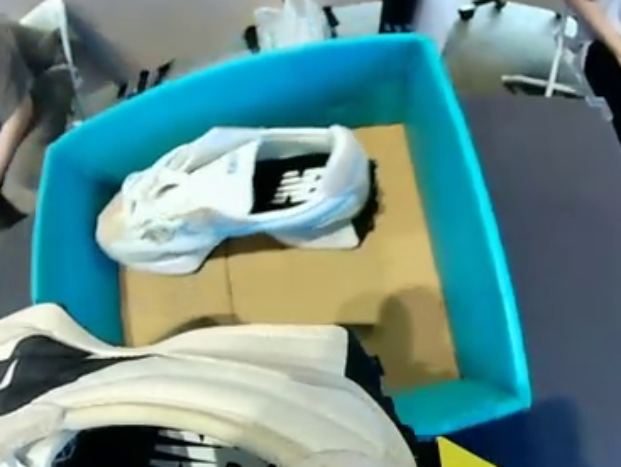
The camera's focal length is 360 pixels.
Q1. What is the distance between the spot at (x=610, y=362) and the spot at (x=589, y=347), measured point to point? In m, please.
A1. Approx. 0.039 metres

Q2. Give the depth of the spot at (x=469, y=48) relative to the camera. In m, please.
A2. Approx. 1.413 metres

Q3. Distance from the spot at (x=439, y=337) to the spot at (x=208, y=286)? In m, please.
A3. Approx. 0.239 metres

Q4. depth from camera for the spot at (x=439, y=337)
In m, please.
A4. Approx. 0.314 metres

